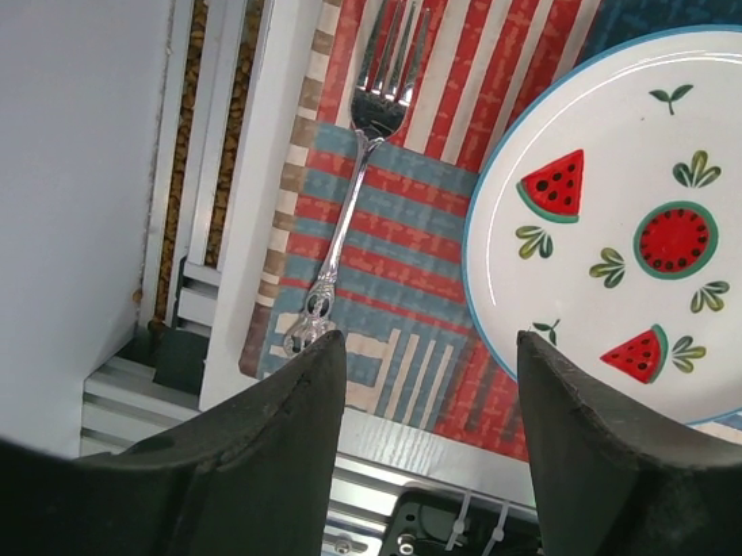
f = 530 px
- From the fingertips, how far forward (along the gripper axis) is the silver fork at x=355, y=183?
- Close to 4.8 inches.
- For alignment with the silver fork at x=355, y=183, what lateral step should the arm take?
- 1.5 inches left.
